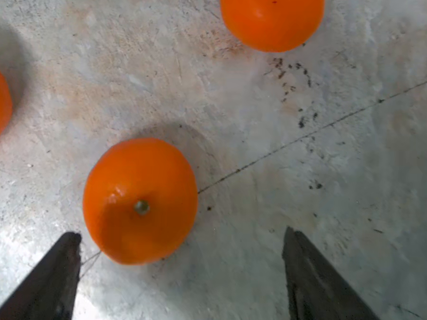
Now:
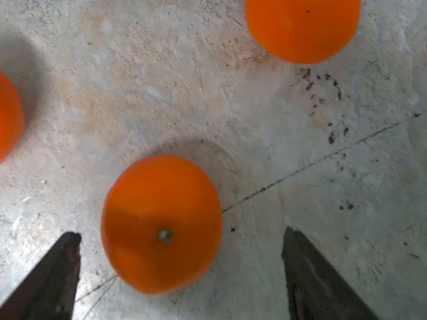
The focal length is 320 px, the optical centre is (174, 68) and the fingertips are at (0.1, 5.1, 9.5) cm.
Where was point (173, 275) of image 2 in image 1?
[150, 247]
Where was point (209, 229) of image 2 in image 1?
[184, 204]
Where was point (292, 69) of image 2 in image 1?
[265, 59]
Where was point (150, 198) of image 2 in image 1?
[129, 175]
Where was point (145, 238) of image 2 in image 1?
[123, 212]
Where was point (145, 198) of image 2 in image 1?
[124, 176]
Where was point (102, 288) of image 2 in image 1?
[85, 265]
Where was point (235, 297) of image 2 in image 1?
[210, 271]
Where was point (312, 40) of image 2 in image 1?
[280, 30]
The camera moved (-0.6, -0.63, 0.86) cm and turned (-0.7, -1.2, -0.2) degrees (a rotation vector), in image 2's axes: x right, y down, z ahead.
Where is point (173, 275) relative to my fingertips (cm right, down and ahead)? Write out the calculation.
Same point in image 1: (150, 247)
Lens distortion: small
Corrected for the turn = (150, 247) rotated by (0.7, 1.2, 0.2) degrees = (156, 242)
Parallax in y = 242 - 275 = -33 px
Pixels from centre = 242 - 68 = 174 px
Depth = (focal length × move down - pixels from centre × move ahead) / parallax = (320 × (-0.63) - 174 × 0.86) / (-33) = (-201.6 - 149.64) / (-33) = -351.24 / (-33) = 10.6 cm
Right of the camera ≈ -0.1 cm
Down from the camera ≈ 6.4 cm
Offset = (right, down, depth) - fingertips = (-0.1, 6.4, 10.6) - (0.1, 5.1, 9.5) = (-0.2, 1.3, 1.1) cm
Is that point where the fingertips would close? maybe
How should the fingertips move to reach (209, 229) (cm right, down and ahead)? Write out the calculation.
Same point in image 1: (184, 204)
Lens distortion: small
Corrected for the turn = (184, 204) rotated by (0.7, 1.2, 0.2) degrees = (190, 200)
Parallax in y = 200 - 229 = -29 px
Pixels from centre = 200 - 68 = 132 px
Depth = (focal length × move down - pixels from centre × move ahead) / parallax = (320 × (-0.63) - 132 × 0.86) / (-29) = (-201.6 - 113.52) / (-29) = -315.12 / (-29) = 10.9 cm
Right of the camera ≈ 1.2 cm
Down from the camera ≈ 5.1 cm
Offset = (right, down, depth) - fingertips = (1.2, 5.1, 10.9) - (0.1, 5.1, 9.5) = (1.1, 0.0, 1.4) cm
Is that point where the fingertips would close? maybe
